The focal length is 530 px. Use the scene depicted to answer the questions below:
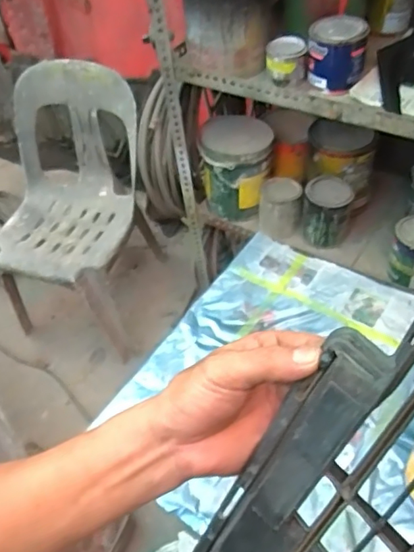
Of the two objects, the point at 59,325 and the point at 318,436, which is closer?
the point at 318,436

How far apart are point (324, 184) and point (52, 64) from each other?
2.642 ft

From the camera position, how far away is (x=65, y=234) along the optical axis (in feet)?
5.17

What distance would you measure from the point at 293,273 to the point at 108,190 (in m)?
0.78

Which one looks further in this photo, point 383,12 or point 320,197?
point 320,197

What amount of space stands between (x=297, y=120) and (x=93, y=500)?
1053 millimetres

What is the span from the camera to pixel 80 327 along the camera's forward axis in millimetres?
1763

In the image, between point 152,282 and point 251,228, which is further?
point 152,282

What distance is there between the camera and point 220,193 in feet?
4.12

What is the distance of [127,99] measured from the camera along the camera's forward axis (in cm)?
138.9

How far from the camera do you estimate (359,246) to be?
1.20 metres

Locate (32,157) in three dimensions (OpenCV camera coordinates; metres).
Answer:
(-0.516, -0.351, 1.564)

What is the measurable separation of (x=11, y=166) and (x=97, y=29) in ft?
2.46

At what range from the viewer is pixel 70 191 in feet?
5.26

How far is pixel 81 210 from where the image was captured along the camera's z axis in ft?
5.21

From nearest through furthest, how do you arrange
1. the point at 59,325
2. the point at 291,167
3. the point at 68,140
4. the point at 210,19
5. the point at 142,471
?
the point at 142,471 → the point at 210,19 → the point at 291,167 → the point at 59,325 → the point at 68,140

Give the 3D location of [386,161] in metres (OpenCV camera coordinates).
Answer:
(0.427, -0.272, 1.238)

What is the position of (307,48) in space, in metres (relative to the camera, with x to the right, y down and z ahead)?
(0.176, -0.397, 0.904)

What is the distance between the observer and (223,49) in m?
0.95

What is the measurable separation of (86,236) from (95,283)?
163 millimetres

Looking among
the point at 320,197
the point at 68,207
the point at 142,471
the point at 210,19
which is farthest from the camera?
the point at 68,207

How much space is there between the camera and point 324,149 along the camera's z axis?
115.0 centimetres

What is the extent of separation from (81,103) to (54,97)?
8.1cm
